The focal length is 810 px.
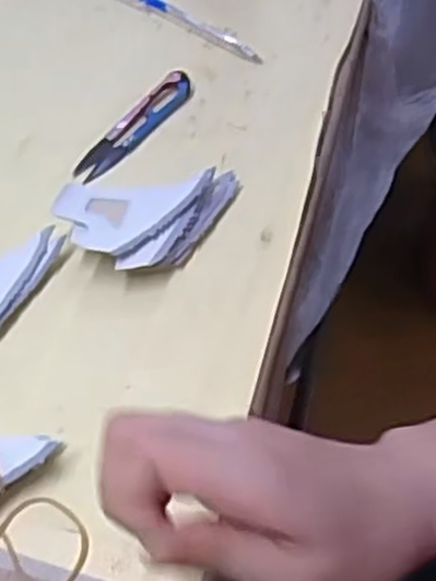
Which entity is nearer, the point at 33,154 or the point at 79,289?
the point at 79,289

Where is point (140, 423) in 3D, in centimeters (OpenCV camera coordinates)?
(-2.8, 4.7, 28.9)

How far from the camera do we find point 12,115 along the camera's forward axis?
0.504 m

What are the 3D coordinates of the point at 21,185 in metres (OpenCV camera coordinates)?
(-0.122, -0.065, 0.493)

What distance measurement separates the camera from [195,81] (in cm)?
52.0

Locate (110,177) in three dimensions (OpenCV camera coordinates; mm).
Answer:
(-64, -68, 479)

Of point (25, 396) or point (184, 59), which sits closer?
point (25, 396)

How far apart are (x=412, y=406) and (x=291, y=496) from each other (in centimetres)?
90.6

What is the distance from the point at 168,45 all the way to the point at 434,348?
2.597 feet

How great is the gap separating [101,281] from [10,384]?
0.074m

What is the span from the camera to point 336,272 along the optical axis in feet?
3.014

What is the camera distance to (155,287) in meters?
0.443

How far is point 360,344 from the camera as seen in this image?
1.201m

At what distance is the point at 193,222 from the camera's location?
0.452 m

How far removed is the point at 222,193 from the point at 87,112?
116 mm

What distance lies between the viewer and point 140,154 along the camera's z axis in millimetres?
487

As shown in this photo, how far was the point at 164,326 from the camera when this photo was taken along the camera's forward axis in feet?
1.423

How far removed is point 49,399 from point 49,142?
17.8cm

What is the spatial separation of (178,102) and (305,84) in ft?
0.272

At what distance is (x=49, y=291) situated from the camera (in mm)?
441

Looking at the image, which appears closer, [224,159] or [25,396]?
[25,396]
